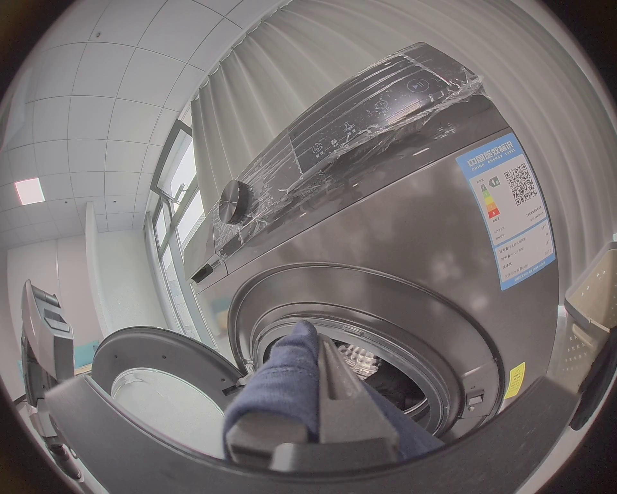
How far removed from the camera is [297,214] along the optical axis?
165 millimetres

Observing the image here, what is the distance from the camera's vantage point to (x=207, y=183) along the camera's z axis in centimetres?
111.6

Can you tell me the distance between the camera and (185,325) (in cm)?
229.1

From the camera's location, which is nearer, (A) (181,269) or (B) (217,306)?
(B) (217,306)

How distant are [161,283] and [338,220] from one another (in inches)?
159.91

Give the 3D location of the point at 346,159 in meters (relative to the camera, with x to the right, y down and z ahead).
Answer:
(0.031, -0.072, 0.128)

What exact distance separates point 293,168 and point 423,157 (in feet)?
0.38

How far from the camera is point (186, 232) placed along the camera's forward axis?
6.700 feet

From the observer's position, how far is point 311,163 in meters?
0.14

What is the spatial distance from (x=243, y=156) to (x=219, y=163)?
0.903 ft

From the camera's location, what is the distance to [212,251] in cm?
25.3

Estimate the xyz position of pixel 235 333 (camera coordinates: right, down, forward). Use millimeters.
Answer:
(-146, 173, 291)

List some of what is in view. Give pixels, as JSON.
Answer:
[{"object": "blue cloth", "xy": [282, 380]}]

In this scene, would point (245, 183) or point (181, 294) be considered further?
point (181, 294)

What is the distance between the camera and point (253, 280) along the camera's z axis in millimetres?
223

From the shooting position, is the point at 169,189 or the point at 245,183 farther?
the point at 169,189

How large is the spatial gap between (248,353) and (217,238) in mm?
232

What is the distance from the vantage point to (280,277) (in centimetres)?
20.3
